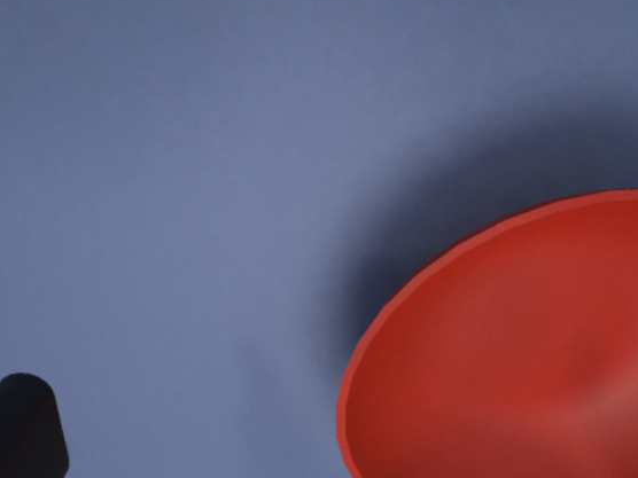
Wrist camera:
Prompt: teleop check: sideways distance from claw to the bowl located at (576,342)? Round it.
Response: From here, 8 cm to the right.

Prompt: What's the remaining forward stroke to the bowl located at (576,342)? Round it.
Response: The bowl located at (576,342): 11 cm.

